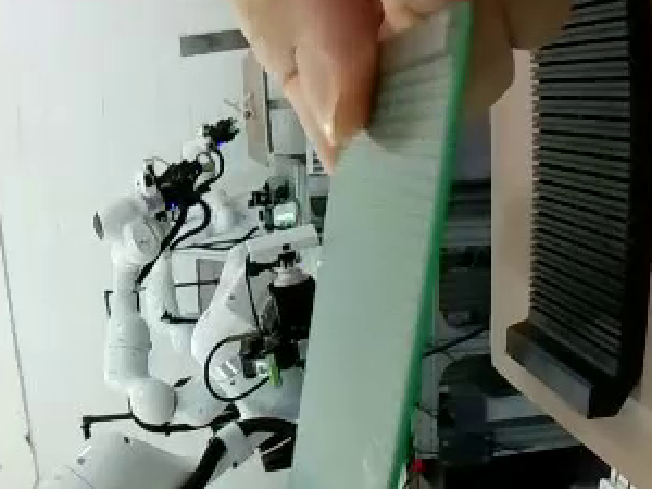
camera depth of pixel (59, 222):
511 cm
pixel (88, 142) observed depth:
506 cm
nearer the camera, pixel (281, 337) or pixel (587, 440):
pixel (587, 440)
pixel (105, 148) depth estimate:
509 cm
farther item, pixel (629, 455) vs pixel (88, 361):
pixel (88, 361)
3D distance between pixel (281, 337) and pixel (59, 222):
463 cm
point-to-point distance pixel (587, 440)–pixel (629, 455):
8 cm
